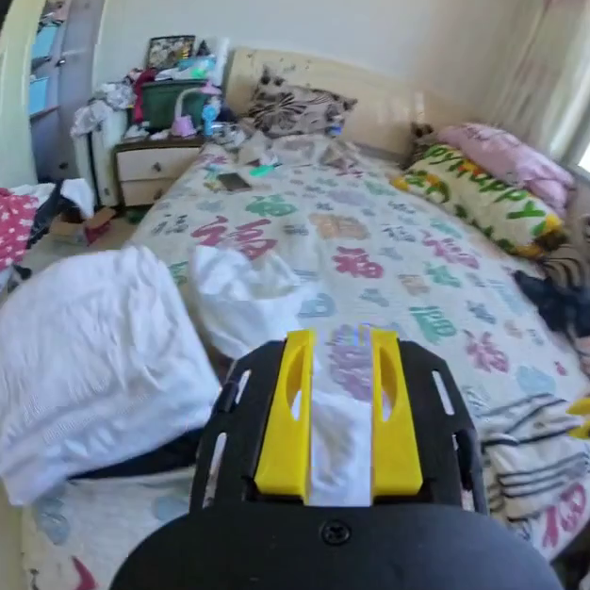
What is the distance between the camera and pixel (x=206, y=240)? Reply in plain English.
Its depth is about 21.8in.
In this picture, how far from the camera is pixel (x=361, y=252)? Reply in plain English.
It's roughly 23.0in from the lens.
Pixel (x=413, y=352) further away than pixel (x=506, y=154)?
no
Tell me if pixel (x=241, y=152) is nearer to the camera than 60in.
yes
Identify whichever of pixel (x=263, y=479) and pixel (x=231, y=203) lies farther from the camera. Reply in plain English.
Pixel (x=231, y=203), it's more distant.
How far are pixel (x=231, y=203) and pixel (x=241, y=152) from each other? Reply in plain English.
My estimate is 18.0in.
